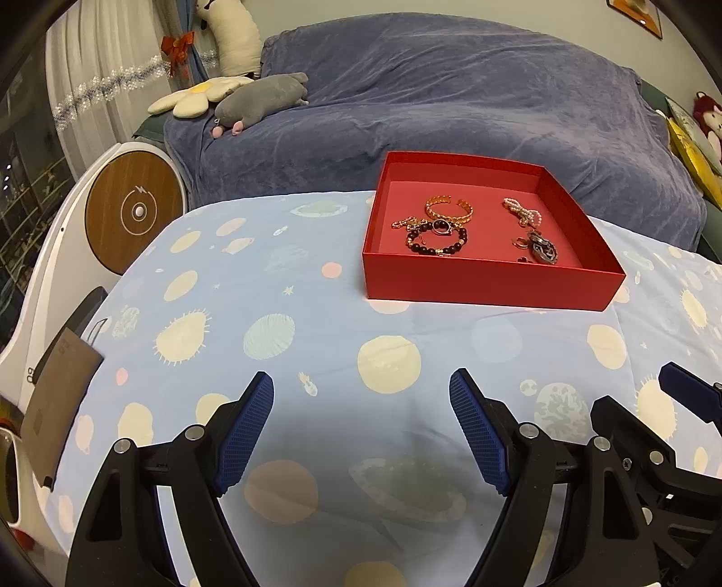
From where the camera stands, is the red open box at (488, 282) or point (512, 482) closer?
point (512, 482)
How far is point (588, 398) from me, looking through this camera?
15.2 cm
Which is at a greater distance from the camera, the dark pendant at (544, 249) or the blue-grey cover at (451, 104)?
the blue-grey cover
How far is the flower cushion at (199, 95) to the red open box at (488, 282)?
127.9 cm
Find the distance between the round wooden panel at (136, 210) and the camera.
68.3 cm
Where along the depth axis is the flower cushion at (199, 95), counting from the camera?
76.6 cm
